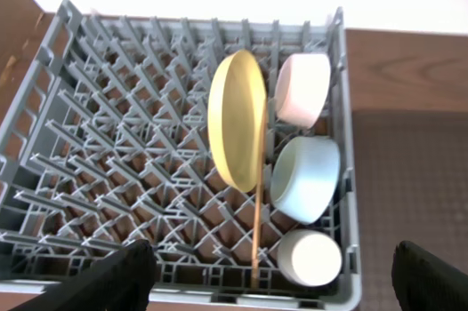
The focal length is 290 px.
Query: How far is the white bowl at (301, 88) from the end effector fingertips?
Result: About 32.7cm straight-line.
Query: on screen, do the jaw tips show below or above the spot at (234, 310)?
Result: In the photo, the jaw tips are above the spot at (234, 310).
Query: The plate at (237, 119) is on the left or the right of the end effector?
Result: Left, as far as I can tell.
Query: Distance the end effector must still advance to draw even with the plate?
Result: Roughly 29.7cm ahead of the tips.
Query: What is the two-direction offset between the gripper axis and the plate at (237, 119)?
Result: Go 4.4cm left and 5.5cm down.
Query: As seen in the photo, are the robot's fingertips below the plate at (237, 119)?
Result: Yes.
